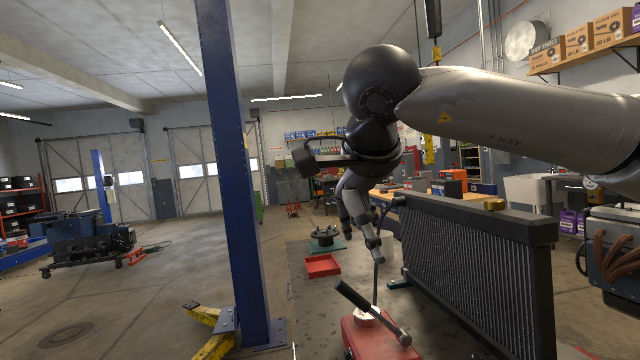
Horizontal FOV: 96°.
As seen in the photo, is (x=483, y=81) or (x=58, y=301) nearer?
(x=483, y=81)

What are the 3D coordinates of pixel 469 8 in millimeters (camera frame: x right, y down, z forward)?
(2716, -3116, 5230)

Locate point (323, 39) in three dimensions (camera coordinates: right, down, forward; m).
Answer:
(0.072, -2.904, 5.950)

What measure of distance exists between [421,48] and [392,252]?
274.03 inches

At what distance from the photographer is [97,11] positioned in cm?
412.4

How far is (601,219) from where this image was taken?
1461 mm

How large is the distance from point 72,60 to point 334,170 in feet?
20.50

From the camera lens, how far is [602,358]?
5.787 feet

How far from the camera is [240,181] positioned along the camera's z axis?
216.8 centimetres

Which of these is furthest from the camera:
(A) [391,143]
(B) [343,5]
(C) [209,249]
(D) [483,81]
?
(C) [209,249]

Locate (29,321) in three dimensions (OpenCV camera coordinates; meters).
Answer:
(-3.192, 1.555, 3.163)

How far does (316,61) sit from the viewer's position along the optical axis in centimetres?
720.0

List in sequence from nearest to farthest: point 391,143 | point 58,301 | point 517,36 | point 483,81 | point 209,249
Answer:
point 483,81
point 391,143
point 58,301
point 517,36
point 209,249

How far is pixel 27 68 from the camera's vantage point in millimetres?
4930

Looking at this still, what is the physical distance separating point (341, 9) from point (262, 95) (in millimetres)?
5711

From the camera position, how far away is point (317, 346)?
30.51 inches

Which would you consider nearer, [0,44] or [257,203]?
[0,44]

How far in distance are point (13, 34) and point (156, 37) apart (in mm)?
1988

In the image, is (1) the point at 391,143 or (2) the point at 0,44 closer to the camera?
(1) the point at 391,143

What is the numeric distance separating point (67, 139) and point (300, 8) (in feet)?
30.17

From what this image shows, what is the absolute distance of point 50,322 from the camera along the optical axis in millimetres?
3082

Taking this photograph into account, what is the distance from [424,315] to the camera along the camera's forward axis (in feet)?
2.83

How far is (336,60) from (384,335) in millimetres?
7435
